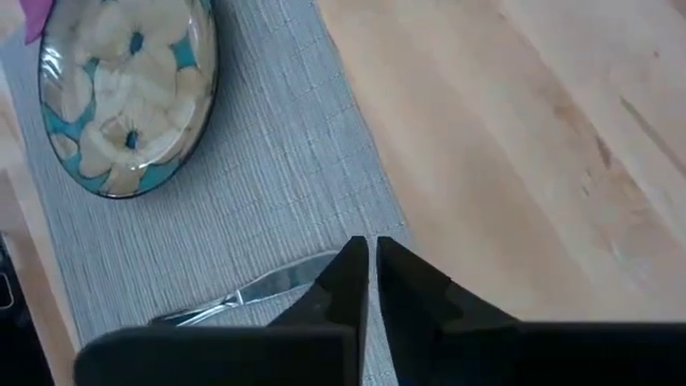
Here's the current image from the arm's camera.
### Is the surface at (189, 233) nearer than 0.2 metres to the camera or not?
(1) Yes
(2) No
2

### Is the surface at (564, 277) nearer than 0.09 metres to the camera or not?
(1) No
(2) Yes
1

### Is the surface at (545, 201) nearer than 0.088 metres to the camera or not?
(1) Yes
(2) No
2

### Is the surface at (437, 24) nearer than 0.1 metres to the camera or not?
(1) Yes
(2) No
2

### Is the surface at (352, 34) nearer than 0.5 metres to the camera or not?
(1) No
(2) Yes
2

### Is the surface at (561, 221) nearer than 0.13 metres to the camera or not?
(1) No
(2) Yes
1

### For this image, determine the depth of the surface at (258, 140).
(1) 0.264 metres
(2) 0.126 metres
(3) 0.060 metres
1

